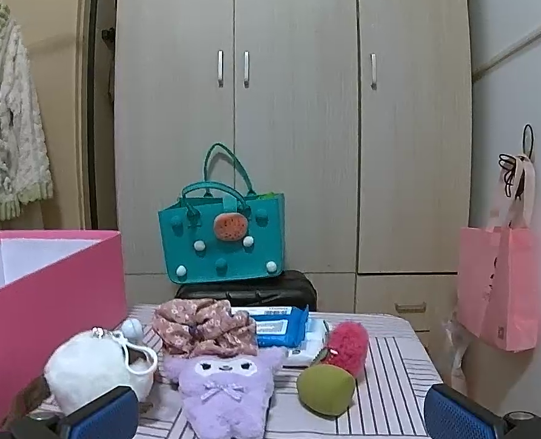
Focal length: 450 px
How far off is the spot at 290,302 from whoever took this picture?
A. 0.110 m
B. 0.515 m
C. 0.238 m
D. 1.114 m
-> D. 1.114 m
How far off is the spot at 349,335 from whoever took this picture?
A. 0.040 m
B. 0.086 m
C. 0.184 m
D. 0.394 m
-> D. 0.394 m
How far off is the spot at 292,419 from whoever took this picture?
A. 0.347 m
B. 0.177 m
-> A. 0.347 m
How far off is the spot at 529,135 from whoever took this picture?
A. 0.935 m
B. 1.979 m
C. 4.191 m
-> A. 0.935 m
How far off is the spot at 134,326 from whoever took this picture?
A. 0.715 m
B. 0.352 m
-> B. 0.352 m
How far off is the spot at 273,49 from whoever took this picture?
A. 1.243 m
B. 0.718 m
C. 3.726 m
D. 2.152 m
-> A. 1.243 m
